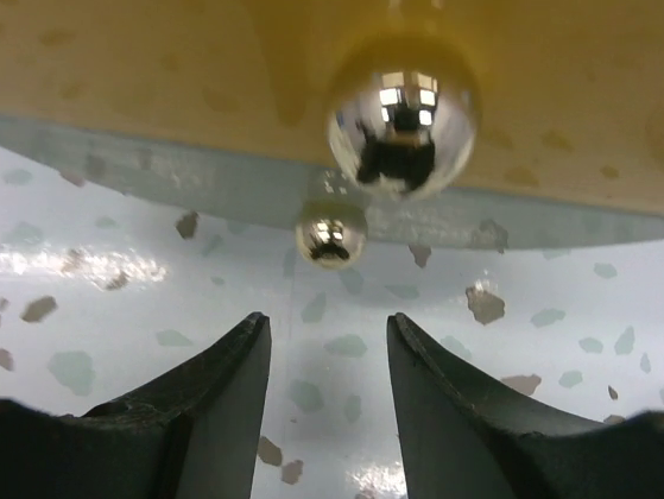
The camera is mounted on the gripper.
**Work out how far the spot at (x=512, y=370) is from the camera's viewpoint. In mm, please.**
approx. 203 mm

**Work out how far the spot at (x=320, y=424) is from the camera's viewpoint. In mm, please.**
approx. 190 mm

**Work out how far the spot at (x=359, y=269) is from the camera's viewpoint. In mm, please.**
approx. 204 mm

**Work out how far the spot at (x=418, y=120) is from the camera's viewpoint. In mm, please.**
approx. 63 mm

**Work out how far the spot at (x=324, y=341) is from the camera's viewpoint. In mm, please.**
approx. 196 mm

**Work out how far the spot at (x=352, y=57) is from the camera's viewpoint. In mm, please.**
approx. 68 mm

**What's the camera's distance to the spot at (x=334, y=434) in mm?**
approx. 190 mm

